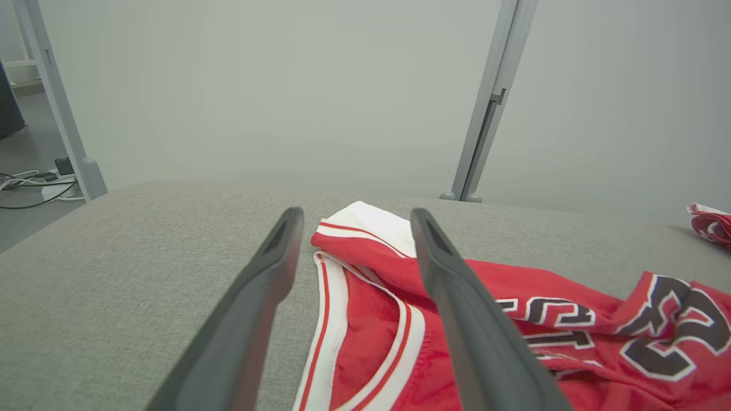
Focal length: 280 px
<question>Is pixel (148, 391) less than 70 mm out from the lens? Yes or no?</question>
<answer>no</answer>
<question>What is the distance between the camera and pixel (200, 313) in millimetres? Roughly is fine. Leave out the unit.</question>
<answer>212</answer>
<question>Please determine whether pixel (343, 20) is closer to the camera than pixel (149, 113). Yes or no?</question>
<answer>yes</answer>
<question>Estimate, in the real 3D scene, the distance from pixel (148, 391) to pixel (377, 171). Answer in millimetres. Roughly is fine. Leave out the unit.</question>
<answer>588</answer>
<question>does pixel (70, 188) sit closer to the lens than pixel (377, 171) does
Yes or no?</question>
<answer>no</answer>
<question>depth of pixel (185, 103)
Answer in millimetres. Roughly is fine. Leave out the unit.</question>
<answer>633</answer>
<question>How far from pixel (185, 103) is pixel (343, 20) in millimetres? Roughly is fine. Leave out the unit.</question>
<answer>404</answer>
